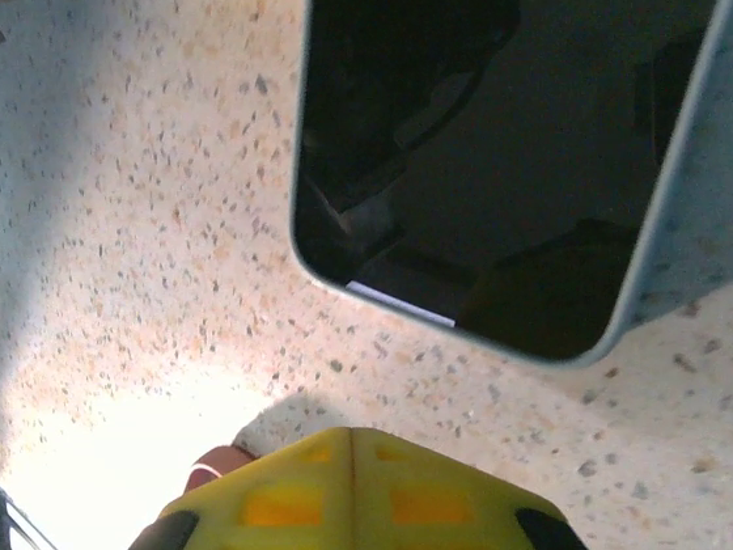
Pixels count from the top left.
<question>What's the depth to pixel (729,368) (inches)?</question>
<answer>The camera is 3.6 inches from pixel (729,368).</answer>
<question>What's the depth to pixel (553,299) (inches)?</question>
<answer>The camera is 4.0 inches from pixel (553,299).</answer>
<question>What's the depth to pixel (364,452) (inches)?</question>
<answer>The camera is 3.2 inches from pixel (364,452).</answer>
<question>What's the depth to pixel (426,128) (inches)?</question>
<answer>The camera is 4.2 inches from pixel (426,128).</answer>
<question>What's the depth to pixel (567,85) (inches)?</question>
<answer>The camera is 3.6 inches from pixel (567,85).</answer>
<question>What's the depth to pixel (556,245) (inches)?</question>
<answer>The camera is 3.9 inches from pixel (556,245).</answer>
